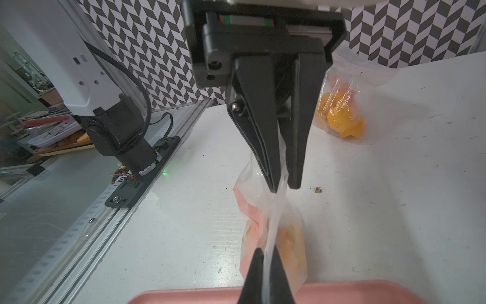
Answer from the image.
Query: Would you say the pink tray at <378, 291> is left or right of the gripper? Format: JSON
Result: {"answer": "right"}
Query: In order to align with the bag at <353, 77>, should the arm translate left or right? Format: JSON
Result: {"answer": "right"}
Query: Find the gripper-frame vertical offset from the pointing axis to the pink tray. Use mm. Roughly is fine. Format: JSON Use signs: + is down.
Result: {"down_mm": 81}
Query: how far do I still have to push forward to be even with the bag at <353, 77>
Use mm. Roughly is fine. Format: JSON
Result: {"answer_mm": 243}
